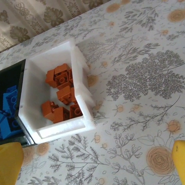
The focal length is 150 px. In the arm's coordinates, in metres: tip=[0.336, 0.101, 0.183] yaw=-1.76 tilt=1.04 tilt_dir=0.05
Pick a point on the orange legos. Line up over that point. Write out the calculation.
Orange legos: at (62, 96)
Going straight down, the gripper lands at: (140, 169)
Offset right in the image ~ -0.125 m
Offset up in the image ~ 0.134 m
Image right, in the arm's axes = (cos(yaw), sin(yaw)) = (cos(-1.76), sin(-1.76)) = (-0.188, -0.982)
Image up, in the arm's axes = (-sin(yaw), cos(yaw)) = (0.982, -0.188)
Move = offset right * image right + offset up * image up = -0.125 * (-0.188, -0.982) + 0.134 * (0.982, -0.188) = (0.155, 0.098) m
New position = tip + move = (0.336, 0.101) + (0.155, 0.098) = (0.491, 0.199) m
Distance to move = sqrt(0.155**2 + 0.098**2) = 0.183 m
Lined up before moving (within 0.02 m)? 0.183 >= 0.02, so no
